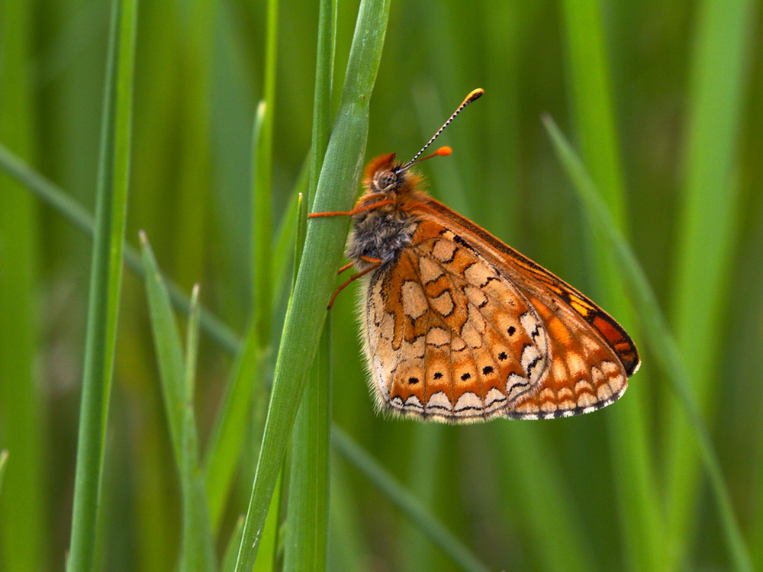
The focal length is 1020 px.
(1) Along the viewing direction, how far away is the butterfly near (471, 313)? Answer in cm.
Solution: approximately 7.9 cm
